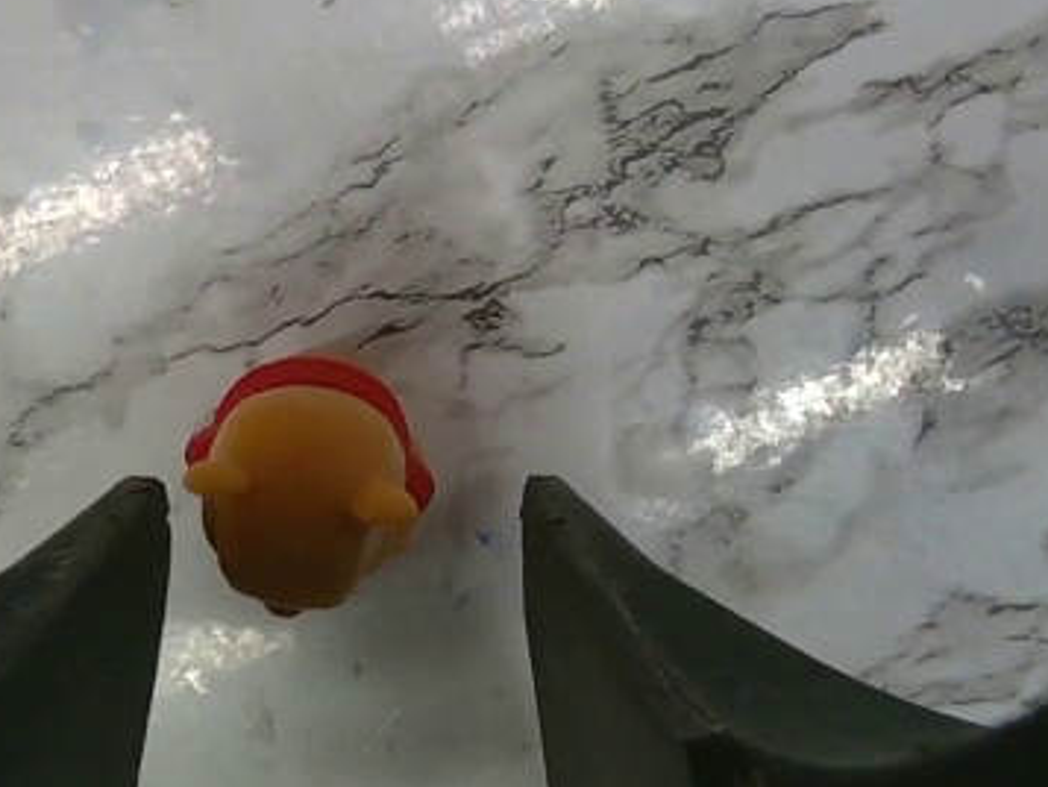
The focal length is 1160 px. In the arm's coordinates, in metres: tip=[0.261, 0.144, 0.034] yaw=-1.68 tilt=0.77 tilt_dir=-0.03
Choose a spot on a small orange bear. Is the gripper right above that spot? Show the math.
Small orange bear: at (306, 468)
Where the gripper would land: (342, 511)
Offset right in the picture ≈ -0.001 m
Offset up in the picture ≈ 0.010 m
Picture right, in the arm's axes = (cos(yaw), sin(yaw)) = (cos(-1.68), sin(-1.68)) = (-0.109, -0.994)
Picture up, in the arm's axes = (-sin(yaw), cos(yaw)) = (0.994, -0.109)
Move = offset right · picture right + offset up · picture up = -0.001 · (-0.109, -0.994) + 0.010 · (0.994, -0.109) = (0.010, 0.000) m
New position = tip + move = (0.261, 0.144) + (0.010, 0.000) = (0.271, 0.144) m
Length of the move = √(0.010² + 0.000²) = 0.010 m
Lined up (within 0.02 m)? 0.010 < 0.02, so yes
